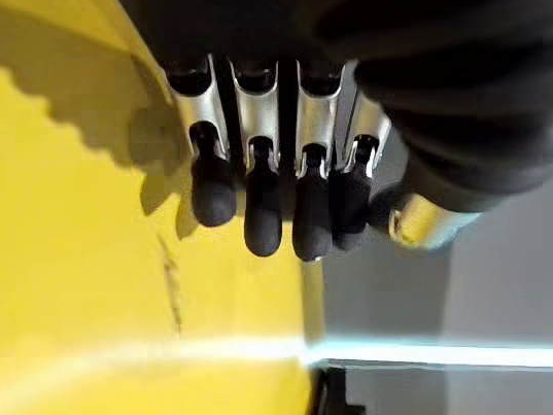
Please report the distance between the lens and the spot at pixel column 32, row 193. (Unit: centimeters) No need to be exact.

7 cm or so.

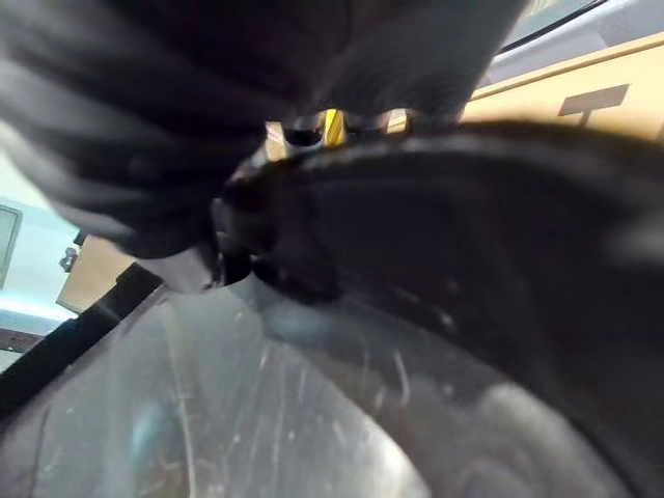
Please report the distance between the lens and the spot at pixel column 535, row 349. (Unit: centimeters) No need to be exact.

7 cm or so.

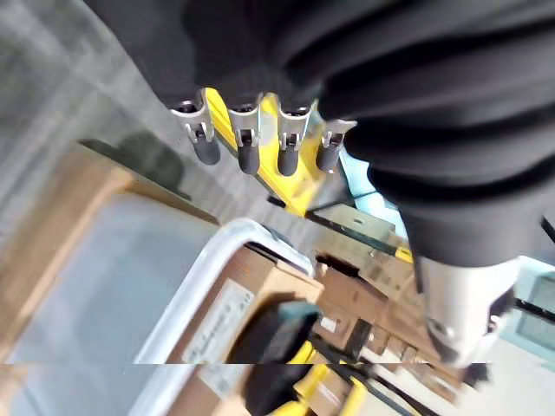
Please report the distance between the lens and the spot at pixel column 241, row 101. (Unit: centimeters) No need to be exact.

12 cm or so.

